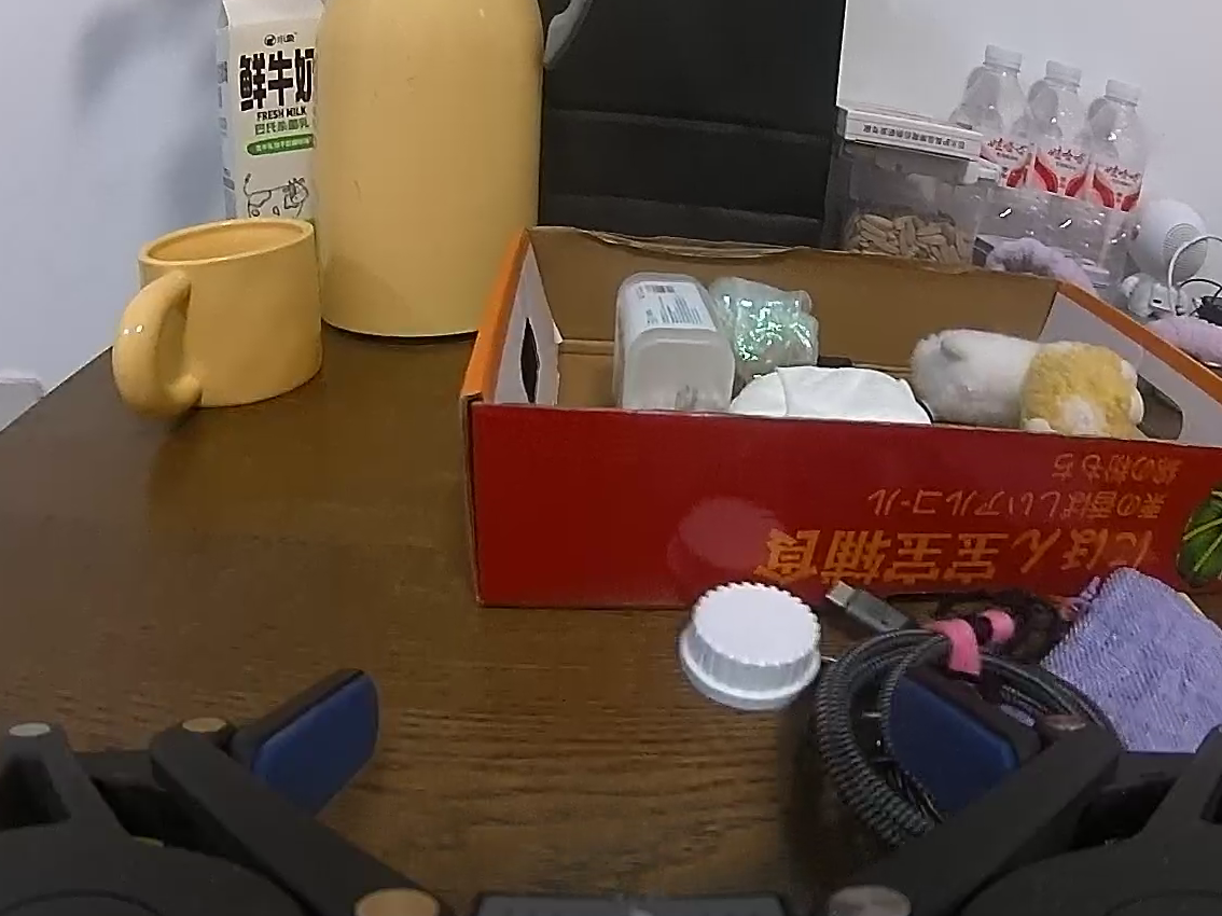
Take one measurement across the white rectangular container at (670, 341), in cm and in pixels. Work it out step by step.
Physical span ≈ 4.4 cm
Edge pixels: (615, 341), (731, 344)
Span in the image = sqrt((731 - 615)^2 + (344 - 341)^2) = 116 px
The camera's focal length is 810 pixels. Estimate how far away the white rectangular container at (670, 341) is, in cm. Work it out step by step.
Depth = focal length * physical span / span in the image = 810 * 4.4 / 116 = 30.7 cm
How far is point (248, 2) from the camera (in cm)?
43.3
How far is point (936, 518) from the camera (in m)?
0.240
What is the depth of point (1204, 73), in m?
0.569
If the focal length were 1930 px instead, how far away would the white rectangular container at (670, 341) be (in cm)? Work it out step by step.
Depth = focal length * physical span / span in the image = 1930 * 4.4 / 116 = 73.2 cm
